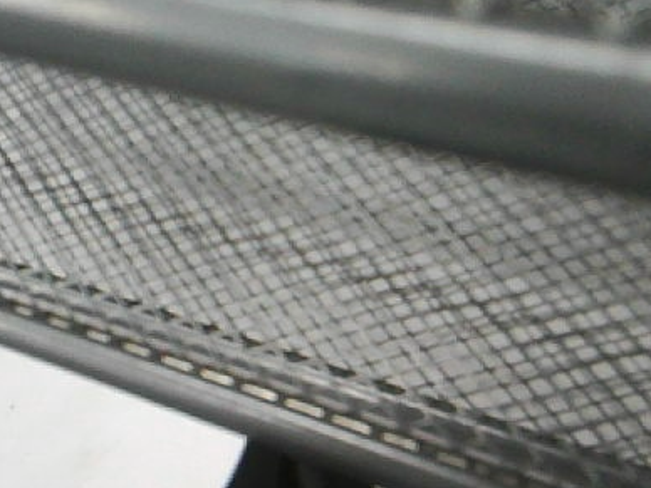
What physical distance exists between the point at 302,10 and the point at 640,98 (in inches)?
1.02

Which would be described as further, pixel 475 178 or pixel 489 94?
pixel 475 178

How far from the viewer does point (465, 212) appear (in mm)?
206

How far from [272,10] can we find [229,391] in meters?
0.091

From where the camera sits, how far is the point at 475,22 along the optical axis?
0.064 m

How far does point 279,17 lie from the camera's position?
0.214 ft

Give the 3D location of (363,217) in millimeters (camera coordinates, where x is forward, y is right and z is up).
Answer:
(212, 10, 7)

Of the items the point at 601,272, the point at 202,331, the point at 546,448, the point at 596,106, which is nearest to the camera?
the point at 596,106

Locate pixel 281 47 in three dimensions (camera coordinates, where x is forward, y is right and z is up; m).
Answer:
(0.065, -0.004, 0.015)

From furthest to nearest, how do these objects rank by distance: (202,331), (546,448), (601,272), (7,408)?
1. (7,408)
2. (601,272)
3. (202,331)
4. (546,448)

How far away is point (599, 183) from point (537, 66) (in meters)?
0.011

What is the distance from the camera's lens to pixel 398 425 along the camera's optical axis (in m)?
0.141

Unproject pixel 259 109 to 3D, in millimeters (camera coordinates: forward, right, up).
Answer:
(69, -6, 11)

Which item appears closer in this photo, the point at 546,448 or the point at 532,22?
the point at 532,22

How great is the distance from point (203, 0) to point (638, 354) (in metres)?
0.154

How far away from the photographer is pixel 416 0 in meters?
0.066

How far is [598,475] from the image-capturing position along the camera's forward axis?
0.438 feet

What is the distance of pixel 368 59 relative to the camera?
6.4 cm

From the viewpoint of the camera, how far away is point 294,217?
217 mm

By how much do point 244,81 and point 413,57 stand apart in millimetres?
14

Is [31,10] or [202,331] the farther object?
[202,331]

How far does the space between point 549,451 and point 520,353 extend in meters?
0.061

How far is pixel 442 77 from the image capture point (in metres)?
0.064
